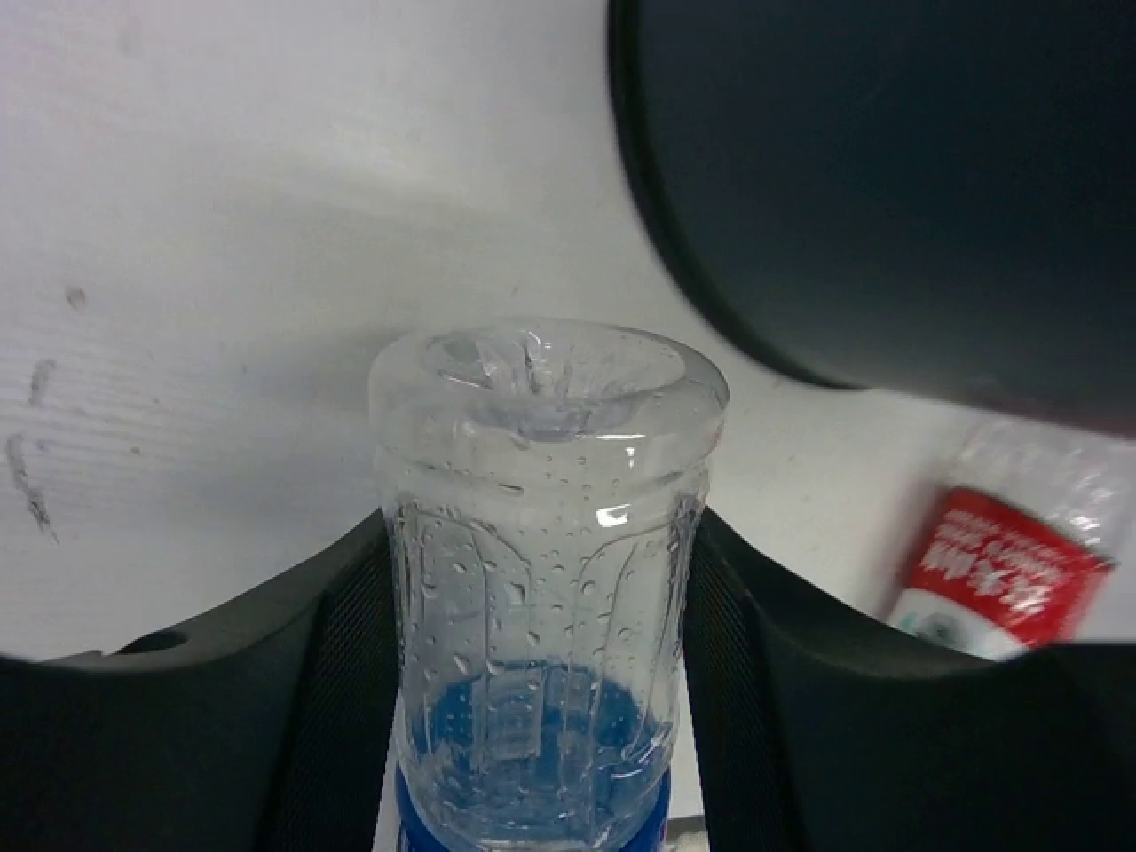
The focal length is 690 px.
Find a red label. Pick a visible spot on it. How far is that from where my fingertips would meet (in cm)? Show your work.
Where the fingertips would meet: at (541, 546), depth ~ 14.8 cm
Red label: at (987, 558), depth ~ 29.1 cm
Forward = object depth - fingertip depth = 29.1 - 14.8 = 14.3 cm
Right of the fingertips ~ 18.1 cm
Down from the fingertips ~ 2.9 cm
Straight-line distance = sqrt(forward**2 + right**2 + down**2) = sqrt(14.3**2 + 18.1**2 + 2.9**2) = 23.2 cm
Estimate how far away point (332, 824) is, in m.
0.114
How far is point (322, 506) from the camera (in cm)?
21.3
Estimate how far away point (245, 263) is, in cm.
19.2
